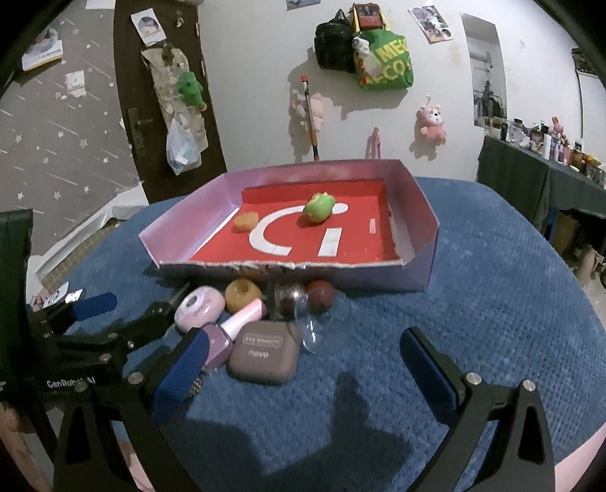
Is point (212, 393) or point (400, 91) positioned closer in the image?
point (212, 393)

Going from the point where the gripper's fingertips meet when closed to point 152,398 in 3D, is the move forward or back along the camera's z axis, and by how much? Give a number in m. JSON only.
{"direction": "back", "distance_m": 0.075}

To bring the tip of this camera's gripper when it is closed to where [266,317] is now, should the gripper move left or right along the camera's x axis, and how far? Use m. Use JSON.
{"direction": "left", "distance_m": 0.033}

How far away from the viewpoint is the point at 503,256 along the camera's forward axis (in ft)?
0.678

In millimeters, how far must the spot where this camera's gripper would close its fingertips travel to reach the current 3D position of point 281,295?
63

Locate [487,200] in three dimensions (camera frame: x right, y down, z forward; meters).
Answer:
(0.352, -0.120, 0.329)

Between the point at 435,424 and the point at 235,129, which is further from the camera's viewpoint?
the point at 235,129

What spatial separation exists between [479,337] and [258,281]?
0.206m

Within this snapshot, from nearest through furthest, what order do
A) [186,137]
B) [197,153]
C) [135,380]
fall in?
[135,380] < [186,137] < [197,153]

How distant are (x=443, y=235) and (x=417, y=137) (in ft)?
4.289

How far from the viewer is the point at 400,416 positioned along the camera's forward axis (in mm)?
114

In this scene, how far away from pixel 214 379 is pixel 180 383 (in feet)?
0.311

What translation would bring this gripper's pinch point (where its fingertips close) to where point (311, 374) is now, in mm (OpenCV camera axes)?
(5, 43, 22)

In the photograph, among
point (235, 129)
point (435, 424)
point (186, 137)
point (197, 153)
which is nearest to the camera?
point (435, 424)

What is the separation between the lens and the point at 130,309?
23.1 centimetres

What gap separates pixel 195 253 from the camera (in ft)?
1.009

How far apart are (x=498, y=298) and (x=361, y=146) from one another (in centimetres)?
139.2

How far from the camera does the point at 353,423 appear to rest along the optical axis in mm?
117

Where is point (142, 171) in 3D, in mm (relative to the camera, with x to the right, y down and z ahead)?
(-736, -417, 811)

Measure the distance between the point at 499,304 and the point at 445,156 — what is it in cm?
148.2

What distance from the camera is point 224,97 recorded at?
1.221m

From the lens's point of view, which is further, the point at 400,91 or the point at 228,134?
the point at 228,134

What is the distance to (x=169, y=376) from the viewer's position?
0.218 ft

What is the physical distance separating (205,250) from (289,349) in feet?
0.704

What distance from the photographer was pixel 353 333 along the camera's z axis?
6.85 inches

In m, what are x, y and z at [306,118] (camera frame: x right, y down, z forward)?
(0.018, -0.851, 1.179)

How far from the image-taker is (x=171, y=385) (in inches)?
2.61
